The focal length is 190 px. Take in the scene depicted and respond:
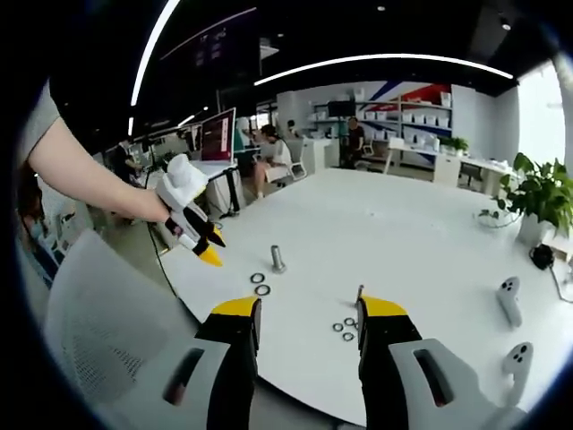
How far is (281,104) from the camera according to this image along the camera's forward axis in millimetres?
5763

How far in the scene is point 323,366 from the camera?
8.39 inches

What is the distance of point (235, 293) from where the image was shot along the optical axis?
0.36 meters

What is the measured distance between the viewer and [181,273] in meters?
0.41

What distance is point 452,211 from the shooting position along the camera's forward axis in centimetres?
59.8

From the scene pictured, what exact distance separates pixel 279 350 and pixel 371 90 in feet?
20.41

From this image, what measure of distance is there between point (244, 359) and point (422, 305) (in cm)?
35.7

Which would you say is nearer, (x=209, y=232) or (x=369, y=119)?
(x=209, y=232)

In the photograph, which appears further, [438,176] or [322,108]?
[322,108]

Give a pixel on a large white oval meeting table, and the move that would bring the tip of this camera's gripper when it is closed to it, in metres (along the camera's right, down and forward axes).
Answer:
(420, 233), offset (0.351, -0.003, 0.370)

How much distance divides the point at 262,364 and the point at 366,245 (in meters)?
0.38

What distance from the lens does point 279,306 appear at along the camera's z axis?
32.7 cm

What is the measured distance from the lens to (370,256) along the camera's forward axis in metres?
0.44

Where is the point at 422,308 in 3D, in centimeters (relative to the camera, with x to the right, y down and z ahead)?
(22.8, 17.5, 27.5)

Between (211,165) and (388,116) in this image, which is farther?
(388,116)

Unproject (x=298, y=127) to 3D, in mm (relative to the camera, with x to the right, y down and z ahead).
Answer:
(-98, -2979, 5910)

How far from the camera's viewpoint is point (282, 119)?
19.645 feet

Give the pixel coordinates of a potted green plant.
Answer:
(536, 202)

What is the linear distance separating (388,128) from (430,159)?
1487mm
